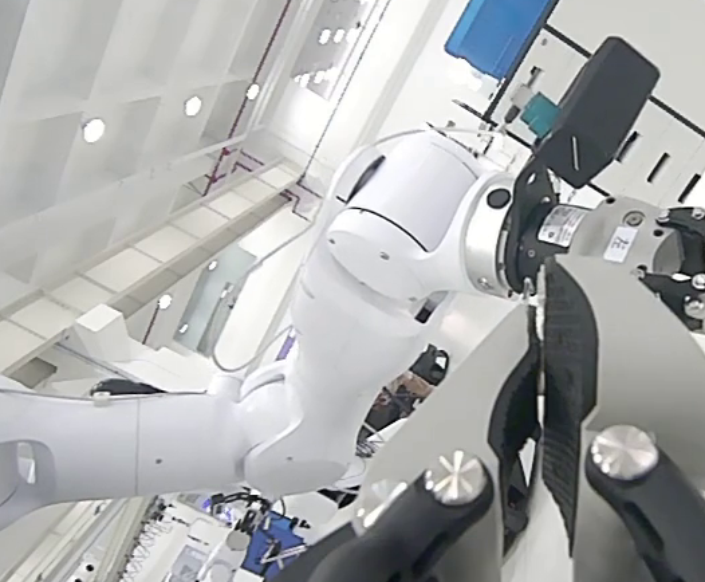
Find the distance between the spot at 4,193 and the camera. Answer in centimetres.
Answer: 454.2 centimetres.
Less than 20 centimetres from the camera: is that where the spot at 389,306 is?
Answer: No.
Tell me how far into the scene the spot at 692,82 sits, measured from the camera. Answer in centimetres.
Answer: 180.0 centimetres.
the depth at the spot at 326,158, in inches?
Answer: 248.2 inches.
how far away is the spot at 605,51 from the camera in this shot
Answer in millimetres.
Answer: 275 millimetres.
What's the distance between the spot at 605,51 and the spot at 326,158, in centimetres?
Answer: 615.2 centimetres.
